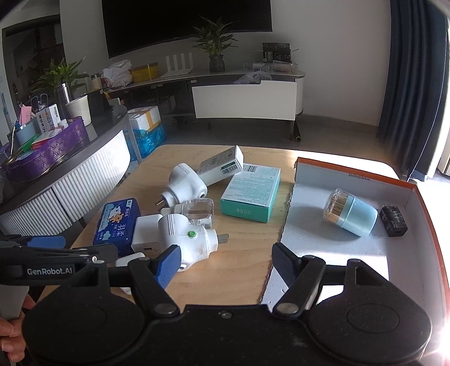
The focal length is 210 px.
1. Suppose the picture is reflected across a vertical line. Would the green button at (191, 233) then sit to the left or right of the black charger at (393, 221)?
Right.
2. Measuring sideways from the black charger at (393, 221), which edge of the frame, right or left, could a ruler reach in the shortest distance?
Right.
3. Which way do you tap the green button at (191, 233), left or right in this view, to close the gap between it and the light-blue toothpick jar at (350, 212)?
Right.
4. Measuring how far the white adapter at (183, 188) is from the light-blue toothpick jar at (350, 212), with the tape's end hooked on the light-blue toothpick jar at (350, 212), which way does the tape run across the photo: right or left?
Left.
